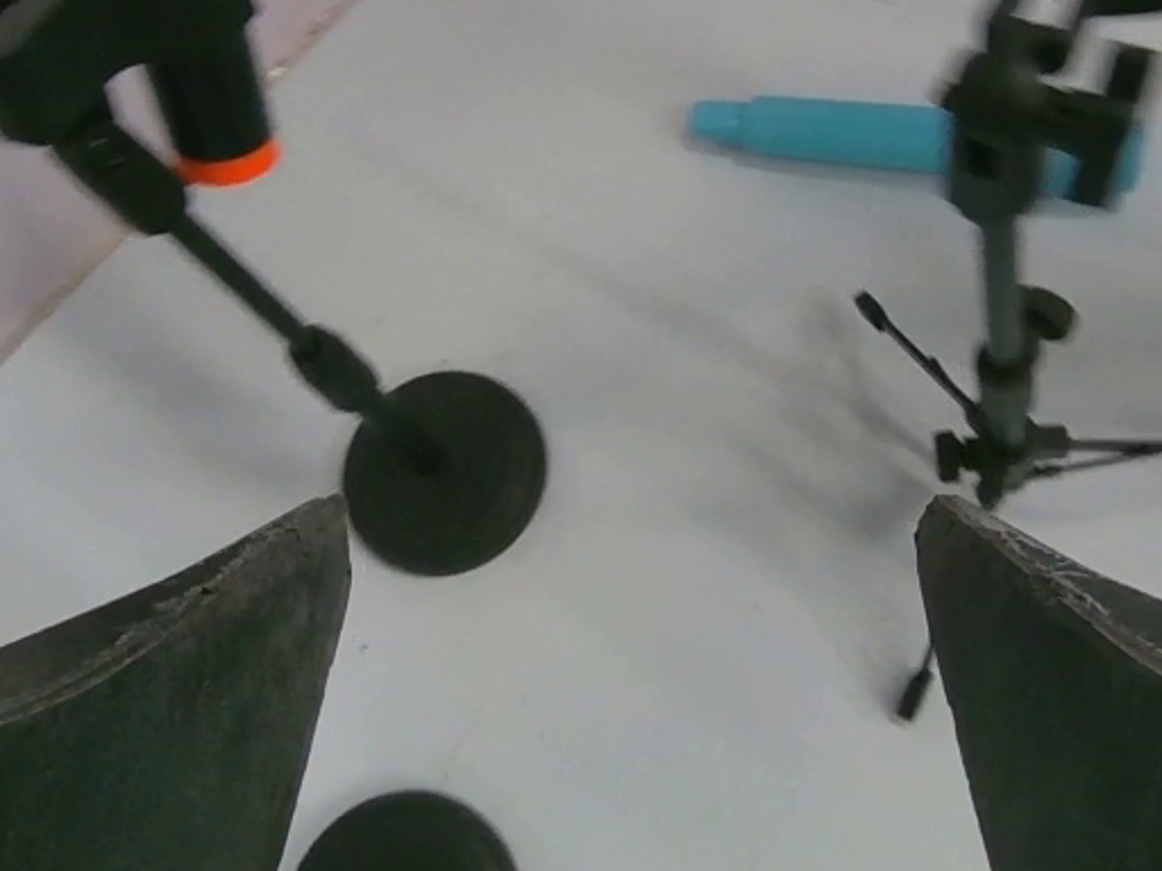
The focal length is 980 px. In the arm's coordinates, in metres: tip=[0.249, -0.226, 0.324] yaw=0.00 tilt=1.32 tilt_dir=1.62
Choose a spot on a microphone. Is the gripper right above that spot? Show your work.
Microphone: at (216, 146)
Where the gripper would land: (785, 740)
Error right in the picture ≈ -0.143 m
Error up in the picture ≈ 0.149 m
Picture right, in the arm's axes = (cos(yaw), sin(yaw)) = (cos(0.00), sin(0.00)) = (1.000, 0.000)
Picture up, in the arm's axes = (-sin(yaw), cos(yaw)) = (0.000, 1.000)
Move = error right × picture right + error up × picture up = -0.143 × (1.000, 0.000) + 0.149 × (0.000, 1.000) = (-0.143, 0.149) m
New position = tip + move = (0.249, -0.226) + (-0.143, 0.149) = (0.106, -0.077) m
Length of the move = √((-0.143)² + 0.149²) = 0.207 m
Lined up (within 0.02 m)? 0.207 ≥ 0.02, so no
